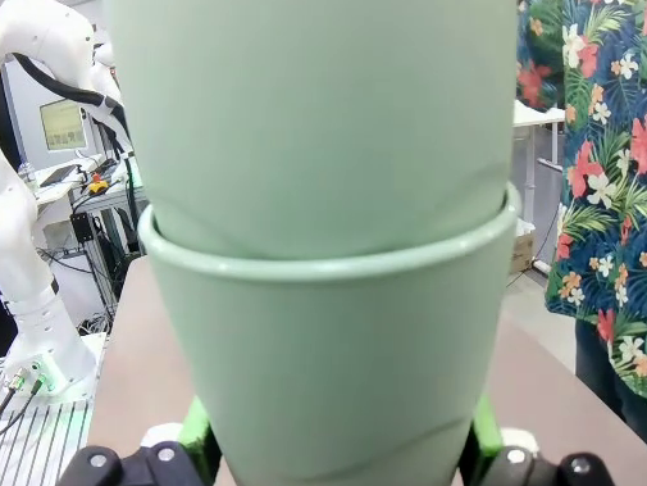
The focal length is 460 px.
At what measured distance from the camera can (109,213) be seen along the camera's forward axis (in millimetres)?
2565

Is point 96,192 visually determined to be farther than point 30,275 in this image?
Yes

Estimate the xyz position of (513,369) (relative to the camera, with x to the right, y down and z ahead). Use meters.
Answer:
(0.236, 0.157, 0.528)

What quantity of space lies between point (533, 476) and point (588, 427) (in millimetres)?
432

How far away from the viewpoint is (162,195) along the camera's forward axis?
72mm

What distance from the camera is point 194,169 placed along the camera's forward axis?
0.213 feet

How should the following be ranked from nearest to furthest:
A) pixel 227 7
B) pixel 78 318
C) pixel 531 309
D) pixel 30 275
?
pixel 227 7, pixel 30 275, pixel 531 309, pixel 78 318

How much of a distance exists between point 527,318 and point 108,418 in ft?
6.455

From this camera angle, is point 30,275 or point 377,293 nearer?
point 377,293

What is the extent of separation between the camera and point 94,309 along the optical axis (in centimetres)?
233.6

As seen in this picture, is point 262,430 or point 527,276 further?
point 527,276

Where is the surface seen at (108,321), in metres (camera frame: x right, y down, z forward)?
(-1.177, 0.428, 2.320)

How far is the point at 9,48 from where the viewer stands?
620mm

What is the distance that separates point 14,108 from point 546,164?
227.83 inches

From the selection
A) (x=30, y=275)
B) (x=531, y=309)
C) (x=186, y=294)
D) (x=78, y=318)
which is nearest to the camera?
(x=186, y=294)

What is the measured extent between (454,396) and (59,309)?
0.903 meters

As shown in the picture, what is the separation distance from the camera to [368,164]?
6.1 centimetres

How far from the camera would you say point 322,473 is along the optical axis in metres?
0.086

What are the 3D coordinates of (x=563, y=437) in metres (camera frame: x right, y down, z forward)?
(0.256, 0.206, 0.416)

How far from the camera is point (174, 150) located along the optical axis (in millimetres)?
65

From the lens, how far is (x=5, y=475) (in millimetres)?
588

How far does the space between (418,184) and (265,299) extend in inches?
1.09
